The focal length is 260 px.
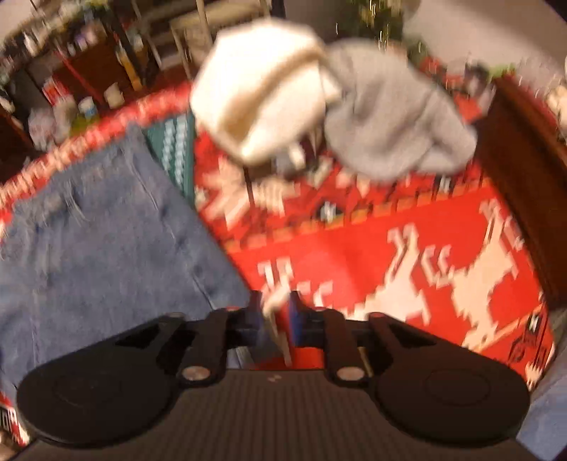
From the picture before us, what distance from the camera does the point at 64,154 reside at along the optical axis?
14.68 inches

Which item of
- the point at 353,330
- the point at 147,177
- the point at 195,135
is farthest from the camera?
the point at 195,135

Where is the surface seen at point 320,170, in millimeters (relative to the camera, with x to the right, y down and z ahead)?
(45, -61, 251)

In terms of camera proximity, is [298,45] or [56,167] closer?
[298,45]

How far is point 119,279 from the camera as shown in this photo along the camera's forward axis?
216 millimetres

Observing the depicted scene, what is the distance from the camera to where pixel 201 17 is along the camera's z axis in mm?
701

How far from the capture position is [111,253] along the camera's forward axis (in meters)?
0.23

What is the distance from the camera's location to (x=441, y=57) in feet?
2.62

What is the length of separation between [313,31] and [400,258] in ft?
5.29

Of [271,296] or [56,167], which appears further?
[56,167]

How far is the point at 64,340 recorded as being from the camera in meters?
0.19

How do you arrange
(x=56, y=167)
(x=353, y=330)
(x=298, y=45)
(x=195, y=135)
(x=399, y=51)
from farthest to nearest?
(x=399, y=51)
(x=56, y=167)
(x=195, y=135)
(x=298, y=45)
(x=353, y=330)

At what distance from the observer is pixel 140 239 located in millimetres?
232

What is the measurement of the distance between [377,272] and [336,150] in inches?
4.58

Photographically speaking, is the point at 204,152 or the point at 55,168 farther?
the point at 55,168

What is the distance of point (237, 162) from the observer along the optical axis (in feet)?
0.89

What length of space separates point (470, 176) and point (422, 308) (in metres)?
0.16

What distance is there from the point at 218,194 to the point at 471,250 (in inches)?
9.83

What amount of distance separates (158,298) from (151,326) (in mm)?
144

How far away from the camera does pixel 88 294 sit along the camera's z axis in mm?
214

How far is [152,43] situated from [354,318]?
6.491ft

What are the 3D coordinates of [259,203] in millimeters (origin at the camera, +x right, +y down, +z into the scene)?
(-13, -28, 244)

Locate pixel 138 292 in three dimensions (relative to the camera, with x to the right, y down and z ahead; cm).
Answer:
(-12.1, 5.2, 20.8)
